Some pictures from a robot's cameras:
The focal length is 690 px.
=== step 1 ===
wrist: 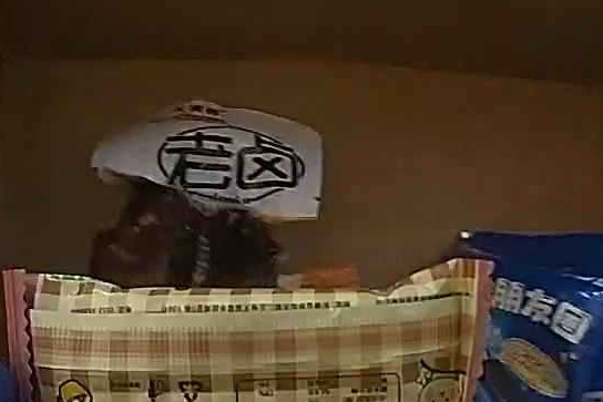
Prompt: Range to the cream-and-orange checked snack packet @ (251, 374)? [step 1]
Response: 11.2 cm

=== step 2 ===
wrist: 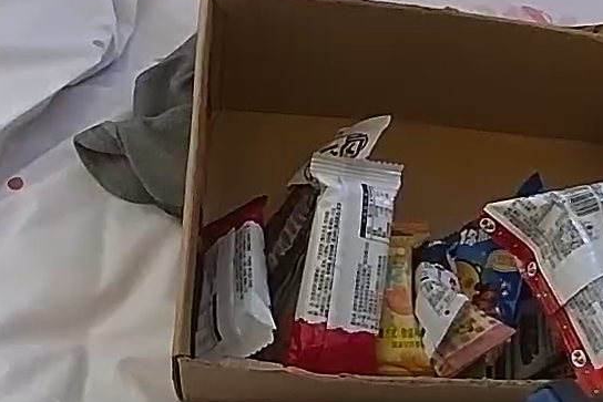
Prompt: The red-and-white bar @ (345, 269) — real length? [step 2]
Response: 9.8 cm

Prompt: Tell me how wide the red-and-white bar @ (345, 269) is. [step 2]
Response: 3.7 cm

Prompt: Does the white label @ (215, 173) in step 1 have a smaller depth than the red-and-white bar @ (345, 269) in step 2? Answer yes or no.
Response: yes

